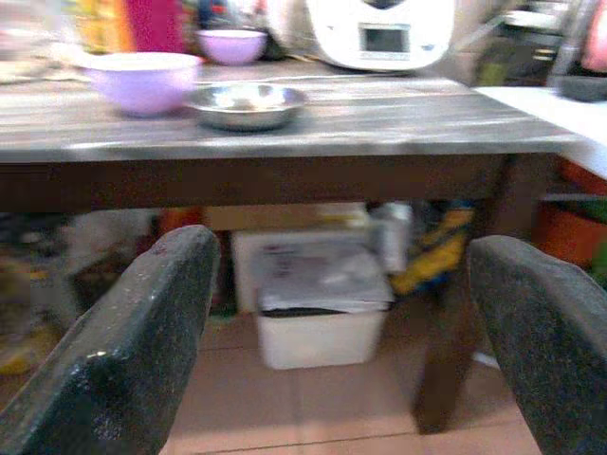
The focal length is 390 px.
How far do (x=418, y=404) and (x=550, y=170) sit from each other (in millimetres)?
605

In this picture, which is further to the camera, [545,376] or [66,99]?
[66,99]

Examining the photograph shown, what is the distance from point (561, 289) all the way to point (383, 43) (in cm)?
79.6

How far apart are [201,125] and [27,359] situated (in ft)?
2.867

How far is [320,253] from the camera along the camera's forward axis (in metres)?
0.977

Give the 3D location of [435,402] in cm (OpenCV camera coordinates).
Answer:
(28.0, 38.5, 80.6)

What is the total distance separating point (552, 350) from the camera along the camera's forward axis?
6.8cm

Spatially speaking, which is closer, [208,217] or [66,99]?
[66,99]

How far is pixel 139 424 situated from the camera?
0.064 metres

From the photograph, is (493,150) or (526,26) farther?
(526,26)

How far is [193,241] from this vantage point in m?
0.087

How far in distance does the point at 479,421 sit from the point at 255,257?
0.656m

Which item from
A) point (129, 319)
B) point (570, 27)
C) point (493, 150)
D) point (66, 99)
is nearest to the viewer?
point (129, 319)

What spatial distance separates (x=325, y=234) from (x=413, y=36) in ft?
1.662

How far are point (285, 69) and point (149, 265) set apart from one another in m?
0.817

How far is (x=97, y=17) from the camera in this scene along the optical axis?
0.845 metres

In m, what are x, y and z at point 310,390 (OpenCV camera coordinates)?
(0.018, 0.417, 0.940)

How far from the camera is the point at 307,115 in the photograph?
0.513 meters

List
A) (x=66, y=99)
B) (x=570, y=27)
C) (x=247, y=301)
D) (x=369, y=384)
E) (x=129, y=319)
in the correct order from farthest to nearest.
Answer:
1. (x=247, y=301)
2. (x=369, y=384)
3. (x=570, y=27)
4. (x=66, y=99)
5. (x=129, y=319)

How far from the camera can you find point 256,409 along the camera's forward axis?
0.894 m

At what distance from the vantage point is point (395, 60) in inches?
30.02

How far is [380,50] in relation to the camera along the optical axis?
763mm

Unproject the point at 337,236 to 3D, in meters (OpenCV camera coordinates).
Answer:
(0.090, 0.041, 1.022)
